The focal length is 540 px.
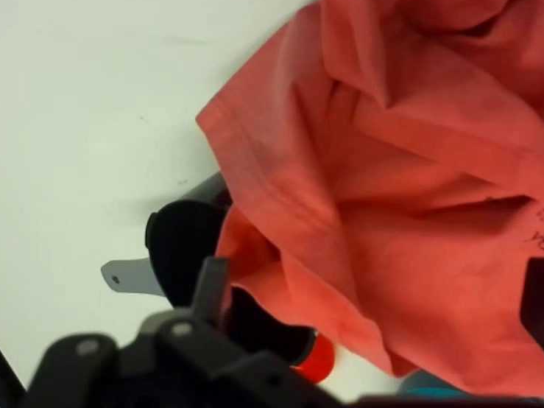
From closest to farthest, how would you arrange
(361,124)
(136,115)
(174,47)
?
1. (361,124)
2. (174,47)
3. (136,115)

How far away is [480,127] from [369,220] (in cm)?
6.6

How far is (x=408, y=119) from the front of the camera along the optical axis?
0.23 meters

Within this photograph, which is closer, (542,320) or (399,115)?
(542,320)

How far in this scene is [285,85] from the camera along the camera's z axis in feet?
0.78

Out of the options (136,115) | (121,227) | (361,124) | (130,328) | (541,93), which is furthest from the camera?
(130,328)

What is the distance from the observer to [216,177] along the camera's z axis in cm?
31.3

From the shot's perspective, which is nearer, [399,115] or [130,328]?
[399,115]

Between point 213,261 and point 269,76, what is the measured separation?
0.13m

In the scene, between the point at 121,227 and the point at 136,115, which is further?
the point at 121,227

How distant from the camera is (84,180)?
0.47 meters

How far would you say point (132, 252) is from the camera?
1.612 ft

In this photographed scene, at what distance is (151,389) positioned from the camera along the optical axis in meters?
0.11

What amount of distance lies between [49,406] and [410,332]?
7.35 inches

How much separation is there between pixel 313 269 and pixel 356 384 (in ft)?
0.78

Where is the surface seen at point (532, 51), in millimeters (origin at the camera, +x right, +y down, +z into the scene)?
(95, -56, 199)

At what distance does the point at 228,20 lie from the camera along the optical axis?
1.039ft

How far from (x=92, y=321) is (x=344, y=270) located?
1.515ft

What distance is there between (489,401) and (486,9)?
0.15 meters

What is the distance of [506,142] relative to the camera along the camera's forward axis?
208 mm

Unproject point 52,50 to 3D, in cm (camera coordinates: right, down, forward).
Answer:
(-16.4, -11.5, 40.5)

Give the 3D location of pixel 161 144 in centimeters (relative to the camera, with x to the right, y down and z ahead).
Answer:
(-8.1, -4.4, 39.8)

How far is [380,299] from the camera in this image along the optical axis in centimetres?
24.9
